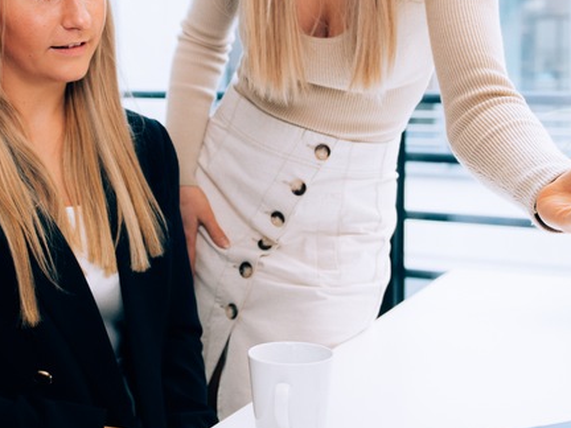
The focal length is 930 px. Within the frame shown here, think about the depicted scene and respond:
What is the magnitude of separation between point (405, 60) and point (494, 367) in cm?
50

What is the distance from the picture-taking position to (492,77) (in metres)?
1.32

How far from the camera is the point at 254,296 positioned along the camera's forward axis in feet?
4.85

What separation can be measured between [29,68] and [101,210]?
0.23m

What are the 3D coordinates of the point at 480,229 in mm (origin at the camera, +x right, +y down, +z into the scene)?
(490, 31, 2444)

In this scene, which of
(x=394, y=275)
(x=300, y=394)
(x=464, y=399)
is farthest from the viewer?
(x=394, y=275)

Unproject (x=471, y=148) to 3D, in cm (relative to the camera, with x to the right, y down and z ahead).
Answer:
(25, -9, 130)

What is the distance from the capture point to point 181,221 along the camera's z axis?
4.80 feet

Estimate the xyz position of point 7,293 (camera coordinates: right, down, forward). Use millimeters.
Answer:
(-353, 100, 1181)

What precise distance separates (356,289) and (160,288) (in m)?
0.31

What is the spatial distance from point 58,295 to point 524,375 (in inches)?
23.0

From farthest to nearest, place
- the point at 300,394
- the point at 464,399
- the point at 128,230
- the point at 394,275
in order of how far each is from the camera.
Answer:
the point at 394,275 > the point at 128,230 > the point at 464,399 > the point at 300,394

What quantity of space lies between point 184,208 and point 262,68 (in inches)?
10.6

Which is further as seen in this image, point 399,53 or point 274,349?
point 399,53

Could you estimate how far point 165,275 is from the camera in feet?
4.49

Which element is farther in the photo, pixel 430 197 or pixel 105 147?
pixel 430 197

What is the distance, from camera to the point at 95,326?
1219 millimetres

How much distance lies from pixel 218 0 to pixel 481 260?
118 cm

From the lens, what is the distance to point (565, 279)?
5.72 feet

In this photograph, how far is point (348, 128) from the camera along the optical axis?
1.47 meters

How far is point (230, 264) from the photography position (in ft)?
4.93

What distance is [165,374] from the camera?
4.53 ft

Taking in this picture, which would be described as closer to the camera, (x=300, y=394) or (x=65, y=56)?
(x=300, y=394)
